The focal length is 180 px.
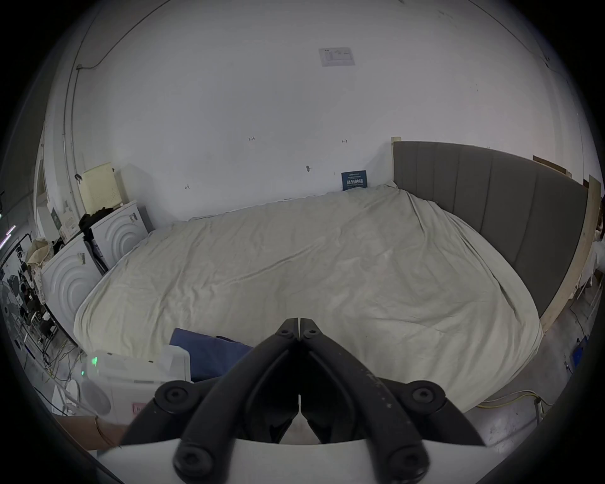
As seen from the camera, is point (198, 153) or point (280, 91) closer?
point (280, 91)

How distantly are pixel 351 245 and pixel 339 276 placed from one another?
13.7 cm

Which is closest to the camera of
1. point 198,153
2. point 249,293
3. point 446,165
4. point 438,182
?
point 249,293

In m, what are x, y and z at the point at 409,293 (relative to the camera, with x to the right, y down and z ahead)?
(0.237, 0.113, 0.340)

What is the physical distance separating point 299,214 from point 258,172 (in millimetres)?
542

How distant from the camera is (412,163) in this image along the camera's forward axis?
2.469ft

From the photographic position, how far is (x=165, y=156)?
1.073m

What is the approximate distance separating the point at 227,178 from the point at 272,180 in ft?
1.097

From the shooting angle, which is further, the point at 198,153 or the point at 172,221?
the point at 172,221

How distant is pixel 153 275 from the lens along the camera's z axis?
577 mm

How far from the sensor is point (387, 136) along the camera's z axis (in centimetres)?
99.7

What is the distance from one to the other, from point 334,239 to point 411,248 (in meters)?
0.243

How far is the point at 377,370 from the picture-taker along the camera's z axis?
0.226 m

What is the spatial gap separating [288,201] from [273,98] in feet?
2.334

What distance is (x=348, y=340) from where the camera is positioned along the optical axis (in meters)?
0.288

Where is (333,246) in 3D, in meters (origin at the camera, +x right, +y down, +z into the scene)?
(0.096, 0.012, 0.546)

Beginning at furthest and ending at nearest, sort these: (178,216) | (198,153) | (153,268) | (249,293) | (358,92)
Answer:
1. (178,216)
2. (198,153)
3. (358,92)
4. (153,268)
5. (249,293)

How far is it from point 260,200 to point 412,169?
3.328ft

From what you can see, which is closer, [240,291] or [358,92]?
[240,291]

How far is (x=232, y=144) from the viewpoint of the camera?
1.062 m

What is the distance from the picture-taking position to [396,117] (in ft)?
3.026

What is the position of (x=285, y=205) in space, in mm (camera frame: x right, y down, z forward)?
(-103, -222, 1043)

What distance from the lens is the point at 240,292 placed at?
1.462ft
